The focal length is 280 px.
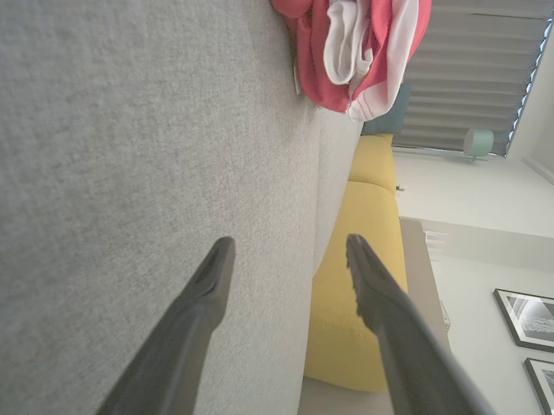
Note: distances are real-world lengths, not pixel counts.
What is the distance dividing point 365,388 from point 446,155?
323.5cm

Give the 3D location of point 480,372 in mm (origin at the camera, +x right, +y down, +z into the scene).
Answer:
(949, 770, 1212)

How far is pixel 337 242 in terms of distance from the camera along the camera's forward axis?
1125 mm

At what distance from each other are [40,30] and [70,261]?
64 millimetres

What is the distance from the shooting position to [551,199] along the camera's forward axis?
7.464ft

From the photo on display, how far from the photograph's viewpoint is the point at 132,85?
0.317ft

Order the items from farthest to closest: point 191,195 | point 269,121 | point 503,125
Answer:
1. point 503,125
2. point 269,121
3. point 191,195

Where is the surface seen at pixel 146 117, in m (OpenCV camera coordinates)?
(-0.047, -0.032, 0.104)

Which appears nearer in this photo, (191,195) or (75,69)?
(75,69)

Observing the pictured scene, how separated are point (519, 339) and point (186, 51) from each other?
194.1 cm

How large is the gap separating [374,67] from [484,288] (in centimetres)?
206.8

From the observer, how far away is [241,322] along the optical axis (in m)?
0.201

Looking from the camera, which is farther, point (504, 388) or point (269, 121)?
point (504, 388)

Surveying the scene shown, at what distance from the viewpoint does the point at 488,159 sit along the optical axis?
3.214m

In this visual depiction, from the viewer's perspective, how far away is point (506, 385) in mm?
1154

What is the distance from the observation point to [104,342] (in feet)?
0.342

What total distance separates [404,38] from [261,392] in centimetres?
32.3

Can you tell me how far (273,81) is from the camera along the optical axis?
192 millimetres

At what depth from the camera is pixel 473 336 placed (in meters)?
1.396

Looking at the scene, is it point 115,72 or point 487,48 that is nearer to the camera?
point 115,72

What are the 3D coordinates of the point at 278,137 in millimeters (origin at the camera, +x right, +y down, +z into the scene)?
(1, -53, 214)

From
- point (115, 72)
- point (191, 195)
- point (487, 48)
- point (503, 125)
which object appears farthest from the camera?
point (503, 125)

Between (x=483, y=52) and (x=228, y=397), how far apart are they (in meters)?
3.970
